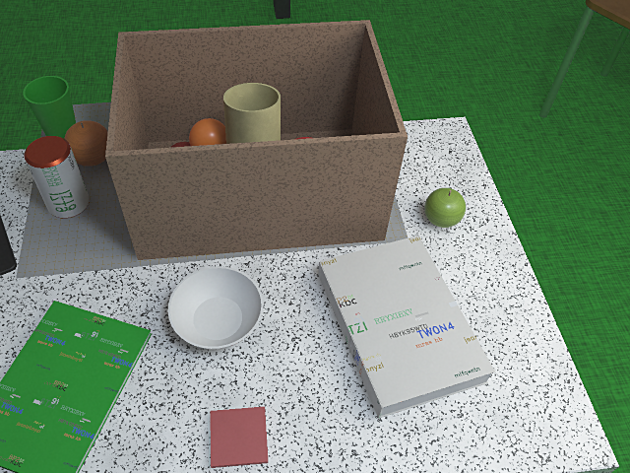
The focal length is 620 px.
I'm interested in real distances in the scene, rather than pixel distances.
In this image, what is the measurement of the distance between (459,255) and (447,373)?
223 millimetres

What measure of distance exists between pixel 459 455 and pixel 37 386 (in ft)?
1.770

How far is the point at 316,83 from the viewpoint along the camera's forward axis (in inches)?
40.15

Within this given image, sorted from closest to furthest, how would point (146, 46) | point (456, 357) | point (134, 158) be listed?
point (134, 158)
point (456, 357)
point (146, 46)

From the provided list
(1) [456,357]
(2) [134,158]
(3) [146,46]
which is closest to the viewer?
(2) [134,158]

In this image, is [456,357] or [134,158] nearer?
[134,158]

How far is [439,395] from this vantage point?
80.8 centimetres

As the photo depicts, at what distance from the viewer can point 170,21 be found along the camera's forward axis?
2.491m

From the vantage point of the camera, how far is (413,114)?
86.73 inches

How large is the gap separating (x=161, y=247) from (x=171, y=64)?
0.946 feet

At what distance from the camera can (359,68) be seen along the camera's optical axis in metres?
1.008

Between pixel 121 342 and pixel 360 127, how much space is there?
51.5cm

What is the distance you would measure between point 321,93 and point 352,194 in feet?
0.829

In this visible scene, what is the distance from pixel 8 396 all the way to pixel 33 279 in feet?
0.610

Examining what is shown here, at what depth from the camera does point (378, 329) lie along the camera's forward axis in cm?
83.0

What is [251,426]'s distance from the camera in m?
0.771

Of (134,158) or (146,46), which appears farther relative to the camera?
(146,46)

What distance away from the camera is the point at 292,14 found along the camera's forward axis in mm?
2555

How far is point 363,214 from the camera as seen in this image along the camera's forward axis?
90.7cm

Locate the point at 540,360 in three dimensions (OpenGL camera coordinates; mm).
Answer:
(308, -168, -854)

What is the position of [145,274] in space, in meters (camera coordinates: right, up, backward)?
(-0.252, -0.056, -0.908)

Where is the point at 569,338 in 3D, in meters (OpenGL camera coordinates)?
(0.682, -0.273, -1.679)
